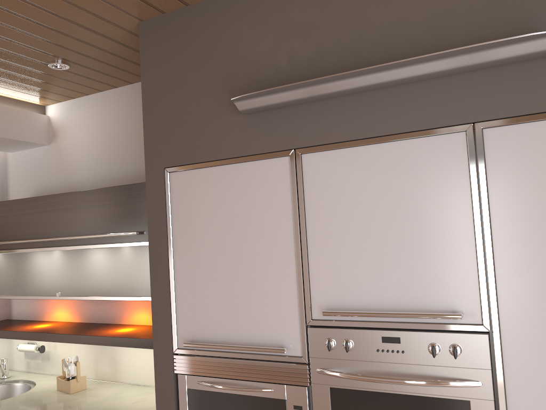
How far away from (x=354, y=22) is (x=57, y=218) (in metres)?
1.96

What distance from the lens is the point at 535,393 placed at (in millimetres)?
1359

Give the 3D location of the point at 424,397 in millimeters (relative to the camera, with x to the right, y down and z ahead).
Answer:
(475, 604, 1487)

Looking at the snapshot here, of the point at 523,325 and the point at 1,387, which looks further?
the point at 1,387

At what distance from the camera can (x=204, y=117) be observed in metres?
1.89

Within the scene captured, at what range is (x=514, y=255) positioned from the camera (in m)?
1.39

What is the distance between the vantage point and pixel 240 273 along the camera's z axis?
1808 millimetres

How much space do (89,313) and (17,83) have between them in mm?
1443

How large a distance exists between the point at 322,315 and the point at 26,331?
2040 mm

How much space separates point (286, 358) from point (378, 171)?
2.44ft

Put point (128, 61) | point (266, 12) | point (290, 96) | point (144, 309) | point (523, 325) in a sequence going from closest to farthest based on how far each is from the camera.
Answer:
point (523, 325), point (290, 96), point (266, 12), point (128, 61), point (144, 309)

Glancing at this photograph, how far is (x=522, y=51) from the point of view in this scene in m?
1.33

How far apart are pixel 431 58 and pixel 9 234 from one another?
260 cm

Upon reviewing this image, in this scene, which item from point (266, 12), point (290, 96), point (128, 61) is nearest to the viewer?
point (290, 96)

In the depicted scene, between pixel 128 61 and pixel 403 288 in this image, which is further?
pixel 128 61

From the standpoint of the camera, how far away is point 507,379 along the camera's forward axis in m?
1.39

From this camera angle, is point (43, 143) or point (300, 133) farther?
point (43, 143)

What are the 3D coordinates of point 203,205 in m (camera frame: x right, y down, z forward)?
(-0.28, 0.00, 1.89)

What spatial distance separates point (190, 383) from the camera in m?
1.89

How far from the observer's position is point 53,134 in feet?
10.4

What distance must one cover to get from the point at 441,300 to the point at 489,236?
246mm

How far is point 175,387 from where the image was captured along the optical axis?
1.93m

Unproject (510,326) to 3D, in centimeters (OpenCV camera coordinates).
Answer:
(70, 36, 139)
